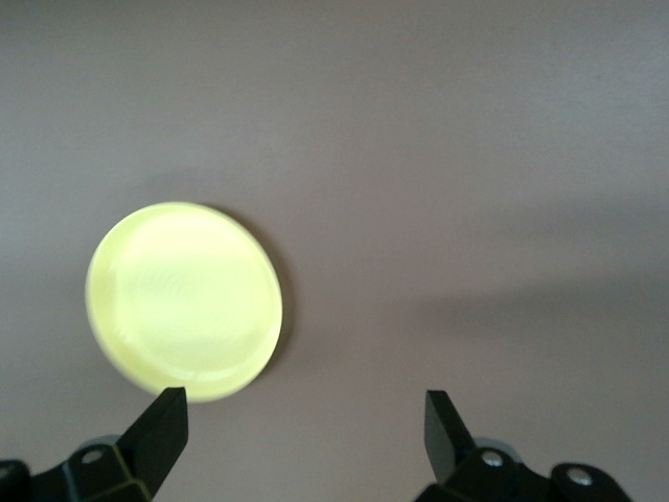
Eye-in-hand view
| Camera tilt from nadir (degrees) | 12 |
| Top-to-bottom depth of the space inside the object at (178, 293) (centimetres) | 1.2 |
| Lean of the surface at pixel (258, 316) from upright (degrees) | 85 |
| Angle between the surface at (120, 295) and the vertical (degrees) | 75 |
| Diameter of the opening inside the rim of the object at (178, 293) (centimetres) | 17.5 |
